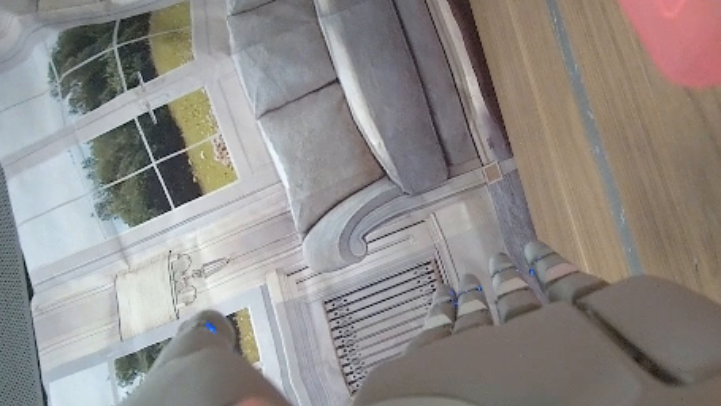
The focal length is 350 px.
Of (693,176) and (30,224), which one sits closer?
(693,176)

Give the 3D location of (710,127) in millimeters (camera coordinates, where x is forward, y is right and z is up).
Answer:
(141, 158, 32)

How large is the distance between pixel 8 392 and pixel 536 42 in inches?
61.25

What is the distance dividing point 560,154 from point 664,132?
0.17 meters

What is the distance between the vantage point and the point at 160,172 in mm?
691

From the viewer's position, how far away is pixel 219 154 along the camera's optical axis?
2.188 ft

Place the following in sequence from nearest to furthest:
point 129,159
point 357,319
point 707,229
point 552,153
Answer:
1. point 707,229
2. point 552,153
3. point 357,319
4. point 129,159

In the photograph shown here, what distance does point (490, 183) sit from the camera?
550mm

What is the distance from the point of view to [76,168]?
72.5cm

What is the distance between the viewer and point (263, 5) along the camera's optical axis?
0.70 m

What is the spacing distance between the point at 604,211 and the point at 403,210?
0.34m

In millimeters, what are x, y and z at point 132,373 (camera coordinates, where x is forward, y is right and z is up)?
(647, -384, -272)

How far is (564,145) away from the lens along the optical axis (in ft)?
1.04

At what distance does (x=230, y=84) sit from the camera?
0.66 metres

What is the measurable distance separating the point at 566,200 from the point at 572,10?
0.568ft

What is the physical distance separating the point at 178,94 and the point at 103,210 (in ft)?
0.79

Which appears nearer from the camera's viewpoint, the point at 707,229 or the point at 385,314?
the point at 707,229

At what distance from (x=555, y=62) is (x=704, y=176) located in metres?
0.18

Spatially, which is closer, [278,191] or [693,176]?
[693,176]

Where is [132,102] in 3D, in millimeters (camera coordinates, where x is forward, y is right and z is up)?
(699, -390, 157)

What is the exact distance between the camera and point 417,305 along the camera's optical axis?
1.775ft

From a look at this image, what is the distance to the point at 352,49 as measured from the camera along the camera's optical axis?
61.9 centimetres

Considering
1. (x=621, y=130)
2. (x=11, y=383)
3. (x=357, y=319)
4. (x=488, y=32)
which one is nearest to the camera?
(x=621, y=130)
